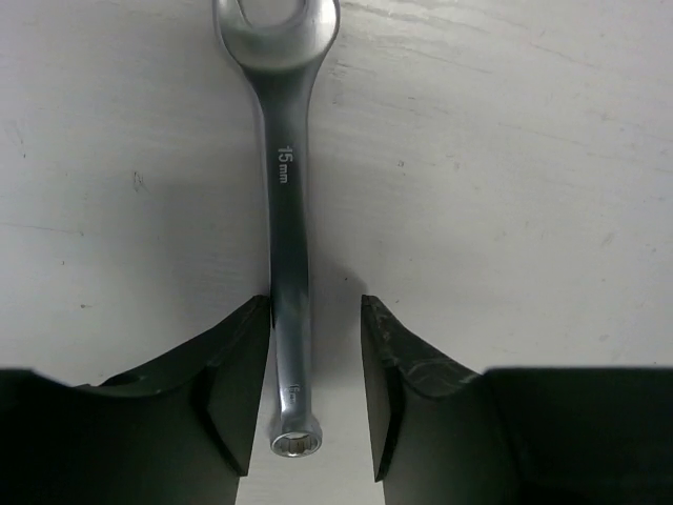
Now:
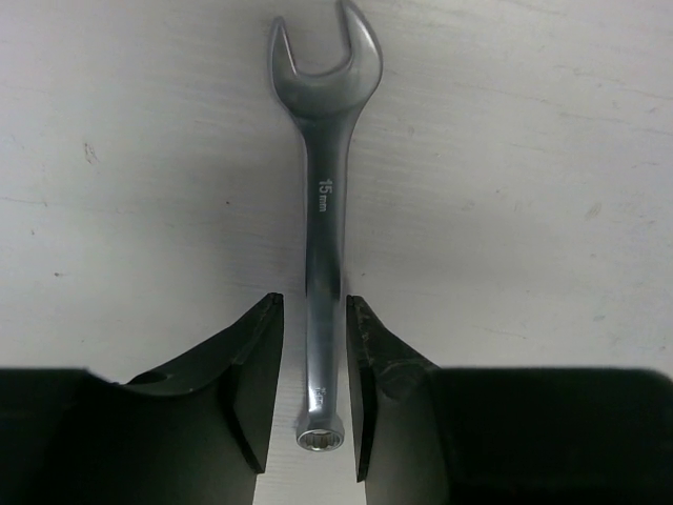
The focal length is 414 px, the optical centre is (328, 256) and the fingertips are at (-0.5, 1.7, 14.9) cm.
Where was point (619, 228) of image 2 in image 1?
[627, 256]
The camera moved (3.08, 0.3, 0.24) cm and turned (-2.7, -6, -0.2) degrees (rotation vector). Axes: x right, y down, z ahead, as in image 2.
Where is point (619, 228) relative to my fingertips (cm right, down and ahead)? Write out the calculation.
In image 1: (627, 256)
Lens distortion: small
Corrected for the turn = (627, 256) rotated by (2.7, 6, 0.2) degrees = (699, 237)
Disparity in x = 699 − 619 = 80 px
Pixels from centre = 699 − 328 = 371 px
Depth = (focal length × move right − pixels from centre × move ahead) ÷ disparity = (414 × 3.08 − 371 × 0.24) ÷ 80 = (1275.12 − 89.04) ÷ 80 = 1186.08 ÷ 80 = 14.8 cm
Right of the camera = (x − centre x) × depth ÷ focal length = (619 − 328) × 14.8 ÷ 414 = 10.4 cm
Down from the camera = (y − centre y) × depth ÷ focal length = (228 − 256) × 14.8 ÷ 414 = -1.0 cm
Offset = (right, down, depth) − fingertips = (10.4, -1.0, 14.8) − (-0.5, 1.7, 14.9) = (10.9, -2.7, -0.1) cm
Is that point where the fingertips would close? no
